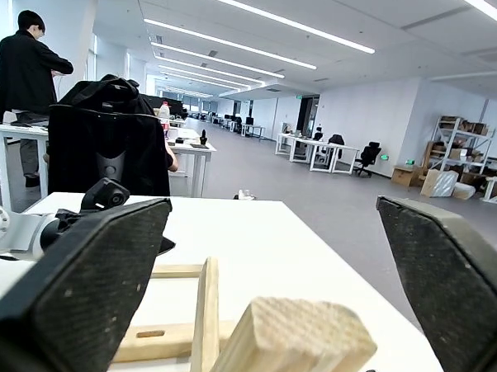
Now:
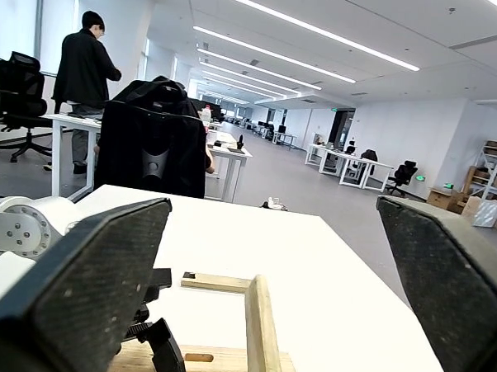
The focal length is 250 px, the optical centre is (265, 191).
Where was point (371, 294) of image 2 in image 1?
[325, 269]
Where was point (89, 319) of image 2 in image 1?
on the gripper
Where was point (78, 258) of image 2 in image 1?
on the gripper
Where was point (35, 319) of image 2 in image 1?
on the gripper
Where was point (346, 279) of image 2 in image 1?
[303, 258]
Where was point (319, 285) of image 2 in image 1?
[276, 267]
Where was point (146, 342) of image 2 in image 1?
hidden
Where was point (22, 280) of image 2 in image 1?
on the gripper
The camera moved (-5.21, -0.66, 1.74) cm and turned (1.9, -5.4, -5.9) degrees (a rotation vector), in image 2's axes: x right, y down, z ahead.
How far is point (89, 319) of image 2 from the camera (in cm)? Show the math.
Same point in image 1: it moves with the camera, so can't triangulate
Depth by eye ≈ 5.6 cm
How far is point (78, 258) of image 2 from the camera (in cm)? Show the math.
Same point in image 1: it moves with the camera, so can't triangulate
Depth by eye ≈ 5.3 cm
